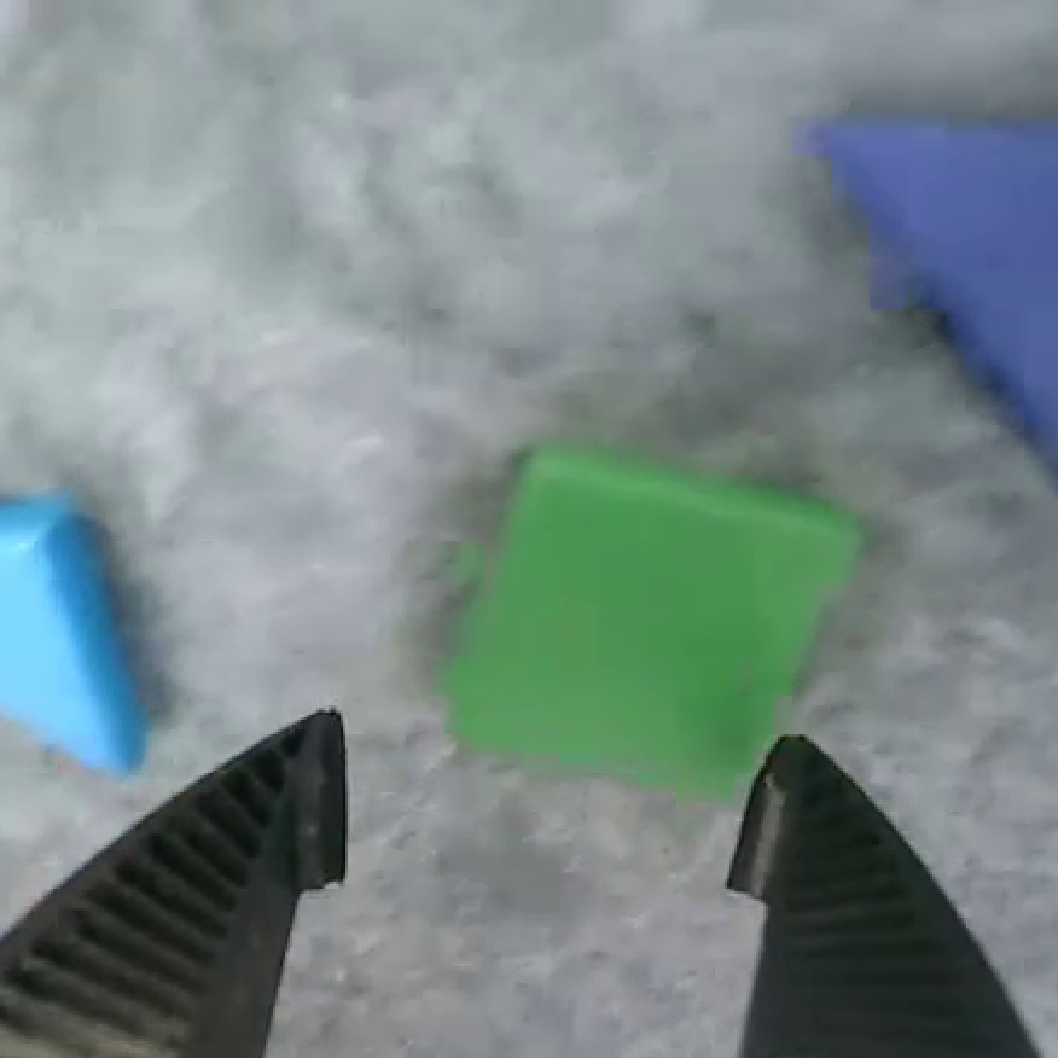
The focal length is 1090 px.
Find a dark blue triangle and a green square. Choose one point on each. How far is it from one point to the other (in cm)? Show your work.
Dark blue triangle: at (1030, 230), depth ≈ 10.0 cm
Green square: at (638, 626), depth ≈ 11.7 cm
Offset across the image ≈ 4.8 cm
Depth offset = 11.7 − 10.0 = 1.7 cm
Total distance = √(offset across the image² + depth offset²) = √(4.8² + 1.7²) = 5.1 cm
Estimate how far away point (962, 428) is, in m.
0.116
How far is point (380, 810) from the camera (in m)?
0.140
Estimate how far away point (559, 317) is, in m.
0.113
